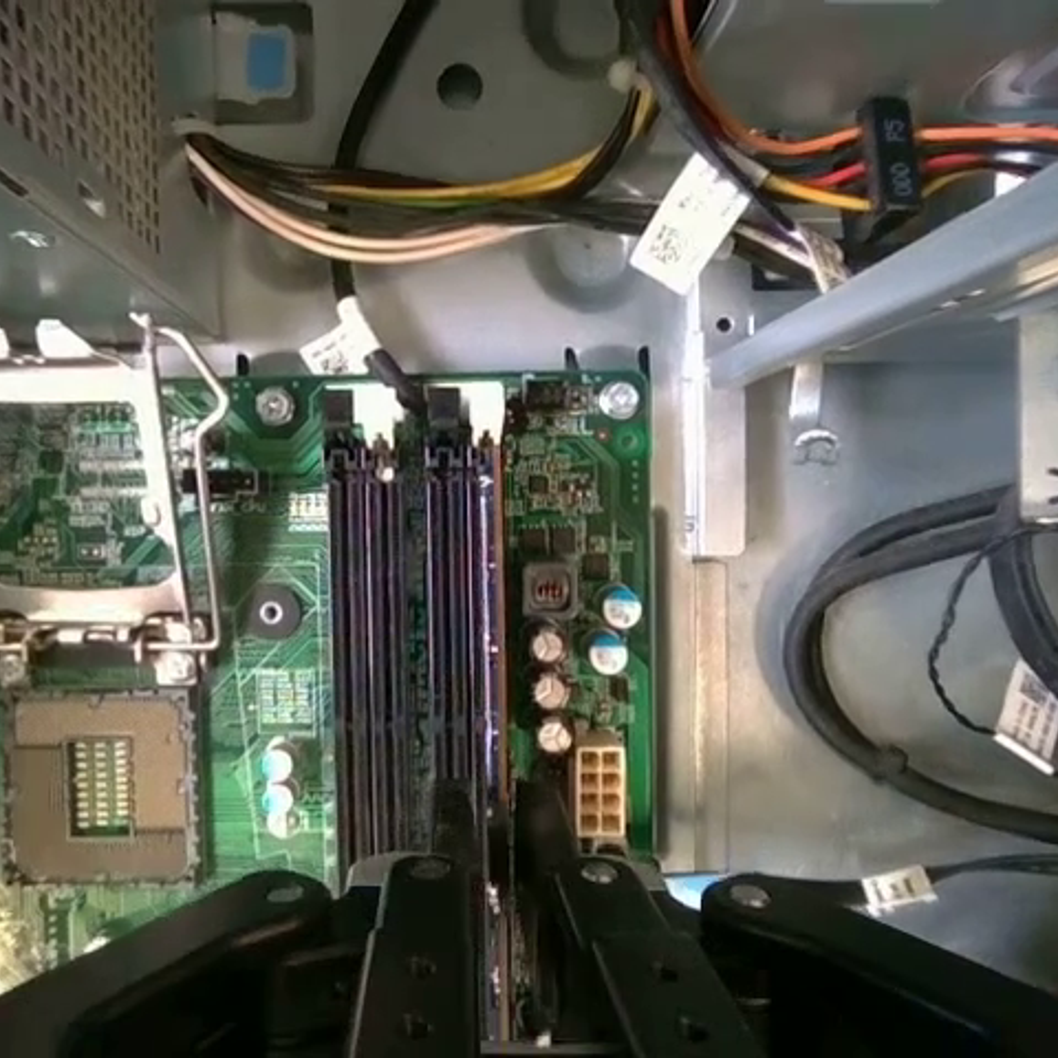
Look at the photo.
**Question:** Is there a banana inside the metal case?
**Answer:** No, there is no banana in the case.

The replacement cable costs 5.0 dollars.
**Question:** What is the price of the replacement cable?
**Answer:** 5.0 dollars

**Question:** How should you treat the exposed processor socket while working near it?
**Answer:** Avoid touching its contacts, because the tiny pins bend easily.

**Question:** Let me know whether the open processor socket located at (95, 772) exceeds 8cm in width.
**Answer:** No

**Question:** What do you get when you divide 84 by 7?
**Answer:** Dividing 84 by 7 gives 12.

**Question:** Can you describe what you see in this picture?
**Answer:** A black two-fingered gripper reaches into an open metal computer case, over a green circuit board with memory slots, an empty processor socket and bundles of cables around it.

